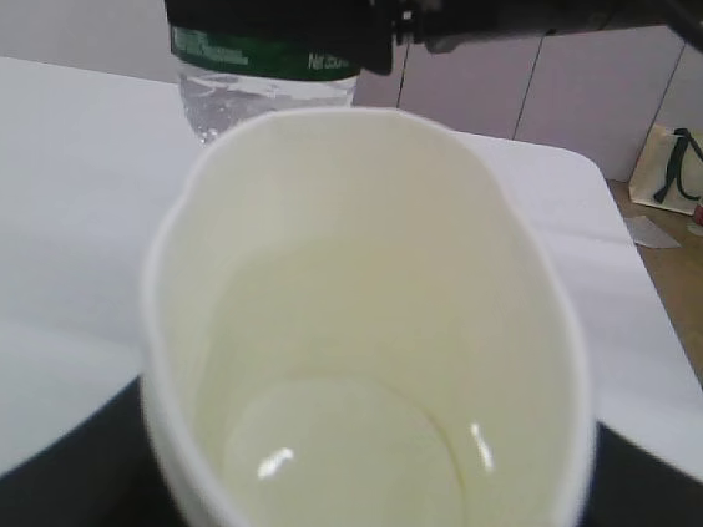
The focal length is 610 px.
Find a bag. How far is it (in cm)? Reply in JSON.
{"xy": [679, 160], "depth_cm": 192.3}
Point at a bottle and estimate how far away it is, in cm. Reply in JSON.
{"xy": [702, 224], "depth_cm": 186.9}
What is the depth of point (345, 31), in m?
0.173
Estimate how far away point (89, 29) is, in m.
0.812
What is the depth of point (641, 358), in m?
0.287
